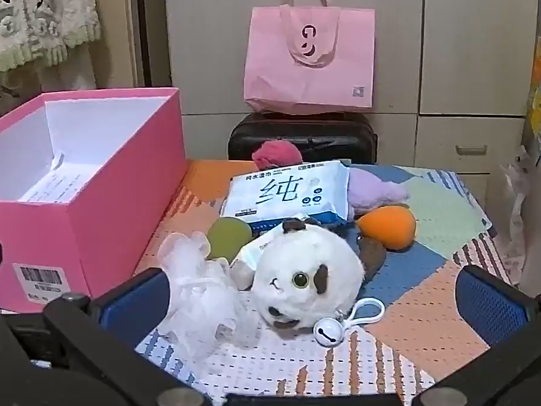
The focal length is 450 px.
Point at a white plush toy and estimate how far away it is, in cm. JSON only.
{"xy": [309, 275], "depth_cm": 28.9}
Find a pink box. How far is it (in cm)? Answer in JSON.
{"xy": [77, 154], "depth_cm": 54.7}
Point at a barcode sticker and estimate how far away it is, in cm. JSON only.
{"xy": [43, 284], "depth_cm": 28.7}
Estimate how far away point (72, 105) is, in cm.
51.7
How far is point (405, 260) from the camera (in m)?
0.393
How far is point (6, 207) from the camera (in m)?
0.257
